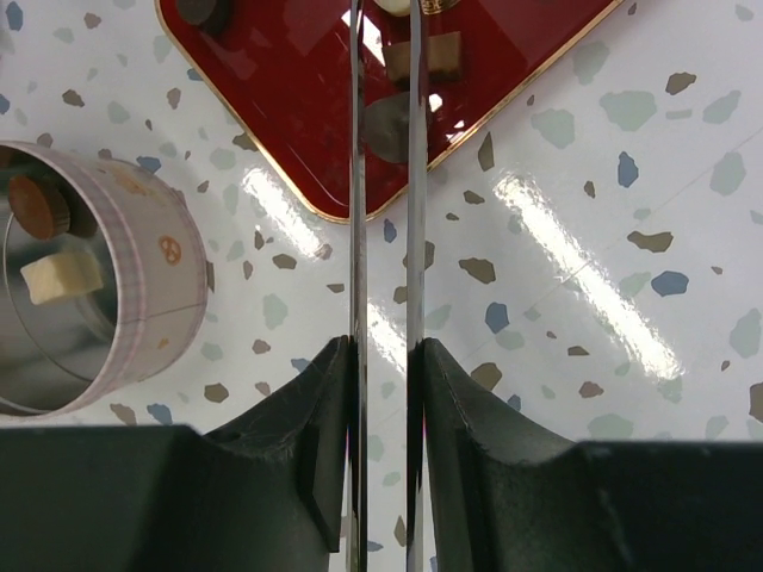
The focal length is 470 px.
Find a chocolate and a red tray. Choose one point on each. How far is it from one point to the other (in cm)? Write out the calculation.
Chocolate: at (38, 205), depth ≈ 25.2 cm
Red tray: at (277, 66), depth ≈ 24.2 cm
Difference across the image ≈ 15.0 cm
Depth difference = 25.2 - 24.2 = 1.0 cm
Straight-line distance = sqrt(difference across the image^2 + depth difference^2) = sqrt(15.0^2 + 1.0^2) = 15.0 cm
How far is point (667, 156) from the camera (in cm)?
21.2
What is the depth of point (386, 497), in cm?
26.2
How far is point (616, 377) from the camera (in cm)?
22.9
